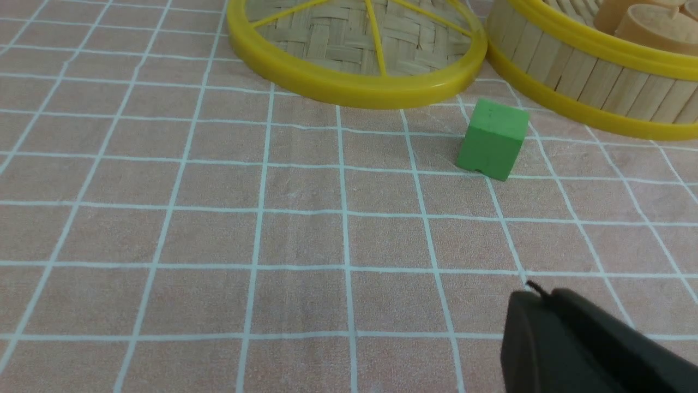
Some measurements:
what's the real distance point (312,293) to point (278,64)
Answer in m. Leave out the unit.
0.184
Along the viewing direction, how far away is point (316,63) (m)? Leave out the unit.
0.356
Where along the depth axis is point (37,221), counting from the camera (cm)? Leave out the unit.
25.6
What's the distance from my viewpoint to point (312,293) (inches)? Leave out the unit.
9.6
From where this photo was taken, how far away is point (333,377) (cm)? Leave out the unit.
21.6
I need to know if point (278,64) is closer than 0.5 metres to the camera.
yes
